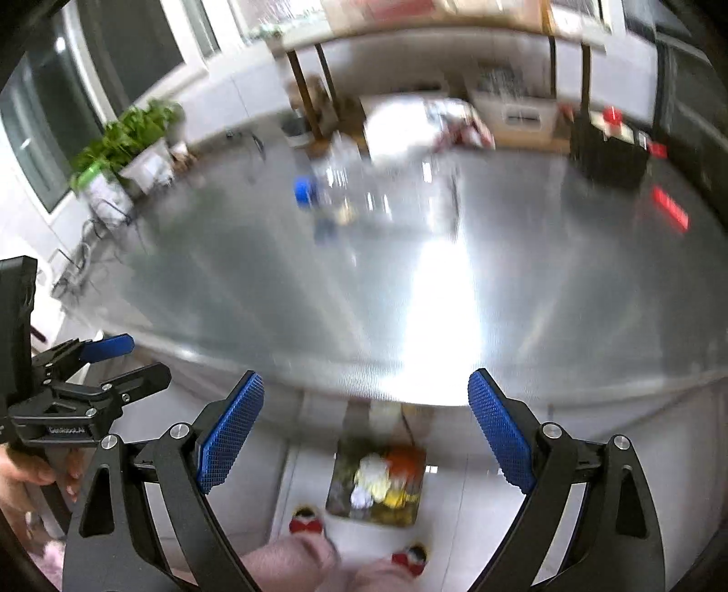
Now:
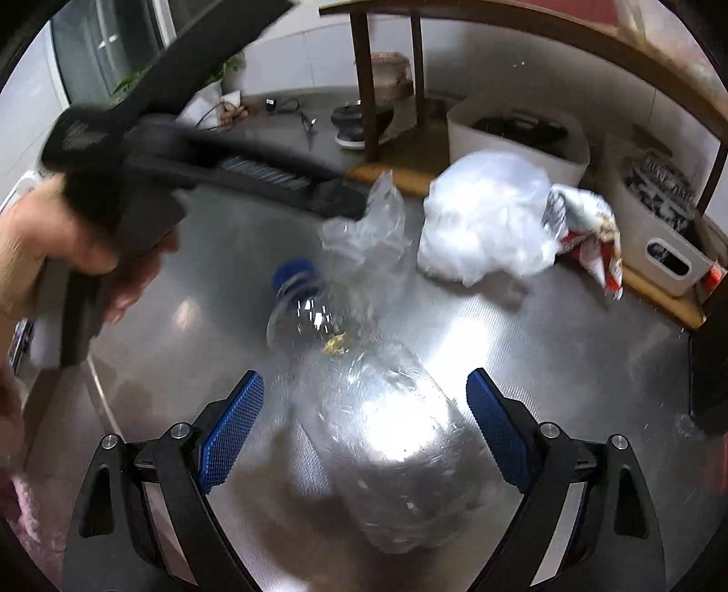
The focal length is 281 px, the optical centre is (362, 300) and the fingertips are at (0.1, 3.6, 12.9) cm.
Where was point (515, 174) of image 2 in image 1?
[406, 103]
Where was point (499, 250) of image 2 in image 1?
[414, 142]
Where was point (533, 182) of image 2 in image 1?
[417, 106]
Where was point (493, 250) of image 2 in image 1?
[410, 143]
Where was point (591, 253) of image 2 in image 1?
[468, 132]
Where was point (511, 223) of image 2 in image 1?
[414, 128]
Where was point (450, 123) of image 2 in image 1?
[363, 99]
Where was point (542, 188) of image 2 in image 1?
[422, 105]
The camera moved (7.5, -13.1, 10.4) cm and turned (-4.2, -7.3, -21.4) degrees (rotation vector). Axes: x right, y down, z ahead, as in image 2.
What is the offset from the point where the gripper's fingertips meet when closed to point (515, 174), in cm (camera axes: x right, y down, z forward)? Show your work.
In image 1: (406, 103)
Lens distortion: too large to triangulate
Depth ≈ 15.0 cm
Right of the camera ≈ 10.0 cm
Down from the camera ≈ -8.2 cm
Offset = (right, down, depth) − fingertips = (10.0, -8.2, 15.0) − (0.1, 3.6, 12.9) = (9.9, -11.8, 2.1) cm
Between the fingers? no
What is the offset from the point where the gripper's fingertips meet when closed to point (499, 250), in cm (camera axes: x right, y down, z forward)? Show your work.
In image 1: (414, 142)
Lens distortion: too large to triangulate
Depth ≈ 14.8 cm
Right of the camera ≈ 8.0 cm
Down from the camera ≈ -2.9 cm
Offset = (right, down, depth) − fingertips = (8.0, -2.9, 14.8) − (0.1, 3.6, 12.9) = (7.9, -6.5, 1.9) cm
Between the fingers? no
